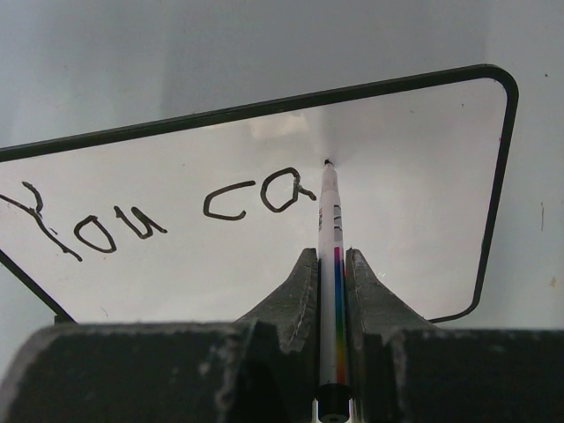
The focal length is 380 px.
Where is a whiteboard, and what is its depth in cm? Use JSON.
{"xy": [215, 172], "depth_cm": 19.3}
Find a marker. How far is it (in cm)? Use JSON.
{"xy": [334, 391], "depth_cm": 8.6}
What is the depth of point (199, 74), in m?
0.36
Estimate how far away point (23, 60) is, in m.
0.38
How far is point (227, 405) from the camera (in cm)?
3.4
